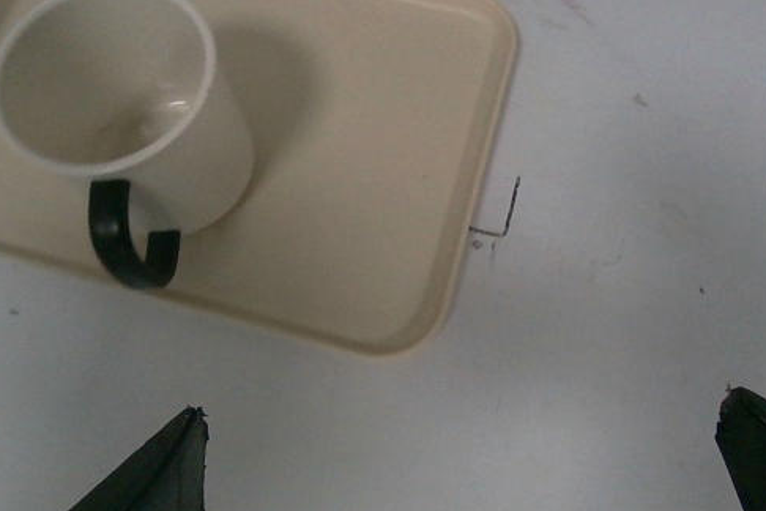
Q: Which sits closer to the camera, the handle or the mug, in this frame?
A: the handle
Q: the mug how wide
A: approx. 80 mm
